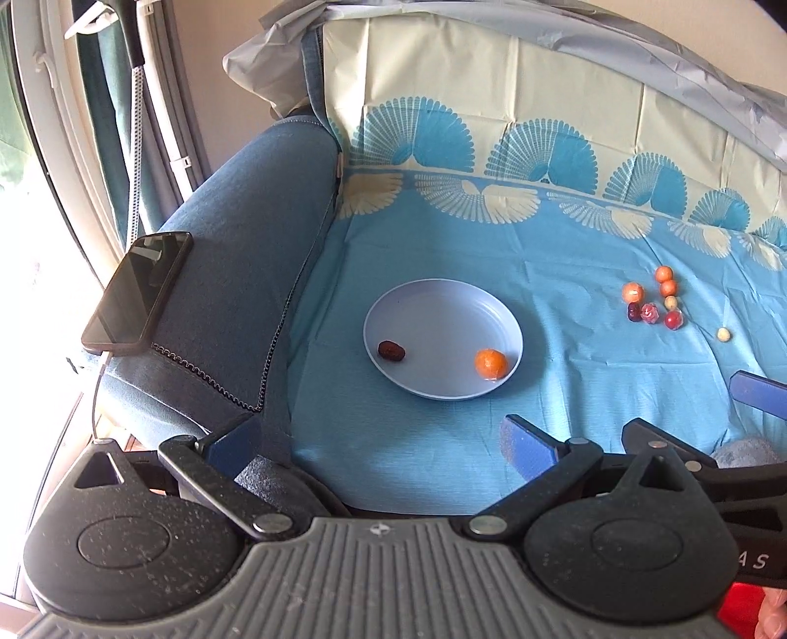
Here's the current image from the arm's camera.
[request] What distance separates the blue cloth seen at (389, 449) from the camera?
[reply] 14.2 inches.
[request] Planning a pinch grasp on the pale blue plate seen at (441, 322): how wide is it?
[reply] 7.7 inches.
[request] Tell me the distance from the viewpoint to the pale blue plate seen at (441, 322).
[reply] 18.6 inches.
